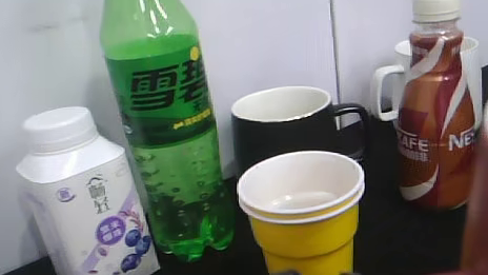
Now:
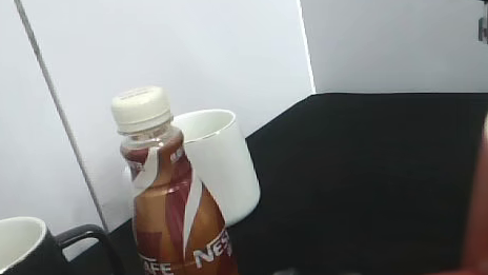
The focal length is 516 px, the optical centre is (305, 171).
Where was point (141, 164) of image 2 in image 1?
[427, 51]
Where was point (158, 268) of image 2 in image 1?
[416, 143]
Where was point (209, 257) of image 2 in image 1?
[460, 144]
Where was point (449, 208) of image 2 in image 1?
out of view
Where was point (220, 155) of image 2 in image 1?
hidden
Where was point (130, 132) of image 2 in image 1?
[424, 22]
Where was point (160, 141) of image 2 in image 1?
[444, 35]
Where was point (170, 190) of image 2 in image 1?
[445, 77]
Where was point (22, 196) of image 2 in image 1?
[292, 78]
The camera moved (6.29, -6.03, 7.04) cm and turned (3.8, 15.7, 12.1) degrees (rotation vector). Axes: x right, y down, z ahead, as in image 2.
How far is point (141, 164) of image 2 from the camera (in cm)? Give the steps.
Match in image 1: (427, 51)
Lens distortion: small
Without the rotation = (427, 51) rotated by (-3.8, -15.7, -12.1) degrees = (260, 81)
Disparity in x = 260 − 141 = 119 px
Pixels from centre = 260 − 305 = -45 px
Depth = (focal length × move right − pixels from centre × move ahead) ÷ disparity = (516 × 6.29 − (-45) × 7.04) ÷ 119 = (3245.64 − (-316.8)) ÷ 119 = 3562.44 ÷ 119 = 29.9 cm
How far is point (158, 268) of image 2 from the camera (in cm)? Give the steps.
Match in image 1: (416, 143)
Lens distortion: small
Without the rotation = (416, 143) rotated by (-3.8, -15.7, -12.1) degrees = (269, 170)
Disparity in x = 269 − 158 = 111 px
Pixels from centre = 269 − 305 = -36 px
Depth = (focal length × move right − pixels from centre × move ahead) ÷ disparity = (516 × 6.29 − (-36) × 7.04) ÷ 111 = (3245.64 − (-253.44)) ÷ 111 = 3499.08 ÷ 111 = 31.5 cm
